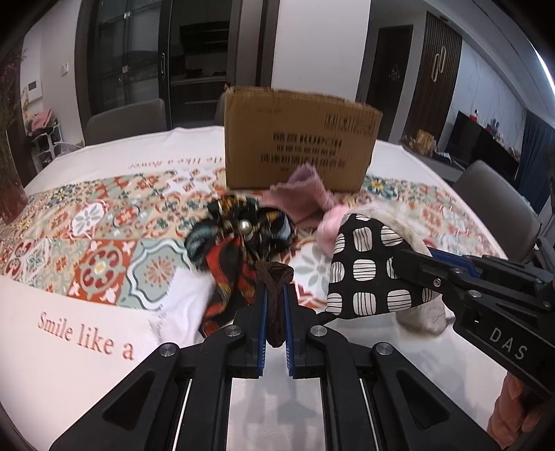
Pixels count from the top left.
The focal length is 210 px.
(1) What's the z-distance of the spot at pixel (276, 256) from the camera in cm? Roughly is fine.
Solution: 24
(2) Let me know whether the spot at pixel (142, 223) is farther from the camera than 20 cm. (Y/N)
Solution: Y
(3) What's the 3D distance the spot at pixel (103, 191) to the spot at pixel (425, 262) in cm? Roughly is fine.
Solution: 48
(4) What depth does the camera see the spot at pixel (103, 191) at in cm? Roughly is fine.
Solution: 31
